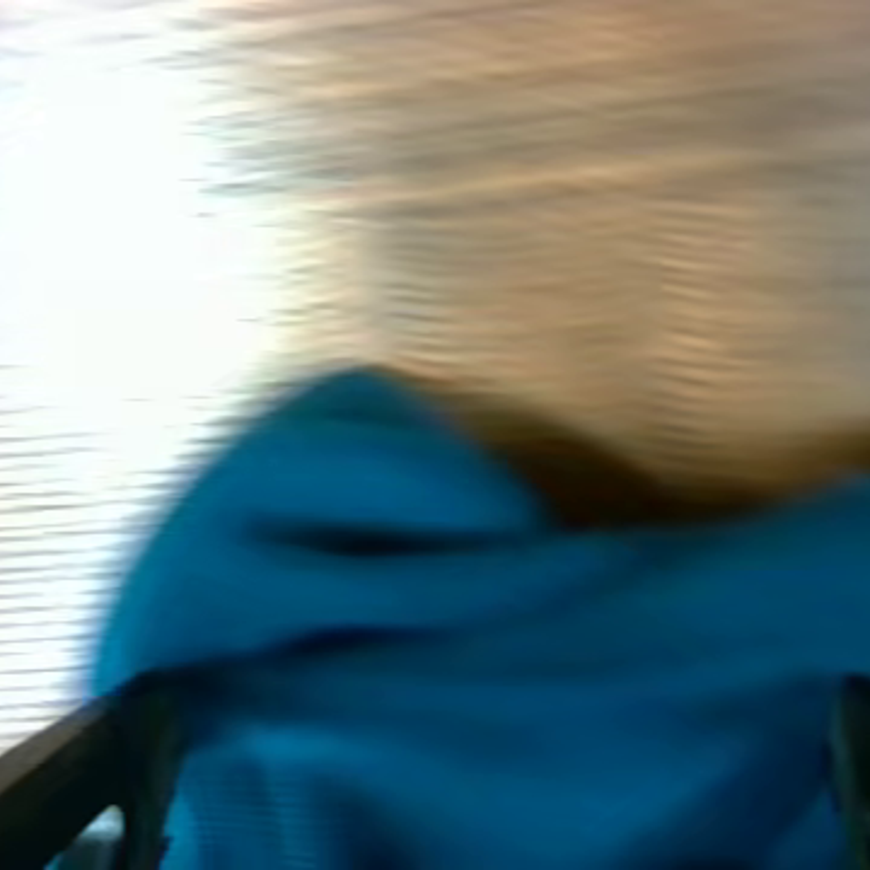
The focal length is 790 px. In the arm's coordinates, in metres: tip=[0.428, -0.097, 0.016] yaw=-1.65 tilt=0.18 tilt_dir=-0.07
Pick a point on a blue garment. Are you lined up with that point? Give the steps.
Blue garment: at (515, 692)
Going straight down, the gripper lands at: (503, 632)
Gap right in the picture ~ 0.002 m
Gap up in the picture ~ -0.011 m
Picture right, in the arm's axes = (cos(yaw), sin(yaw)) = (cos(-1.65), sin(-1.65)) = (-0.079, -0.997)
Picture up, in the arm's axes = (-sin(yaw), cos(yaw)) = (0.997, -0.079)
Move = gap right * picture right + gap up * picture up = 0.002 * (-0.079, -0.997) + (-0.011) * (0.997, -0.079) = (-0.011, -0.001) m
Goal = tip + move = (0.428, -0.097) + (-0.011, -0.001) = (0.417, -0.098) m
Length of the move = sqrt((-0.011)**2 + (-0.001)**2) = 0.011 m
Lined up (within 0.02 m)? 0.011 < 0.02, so yes
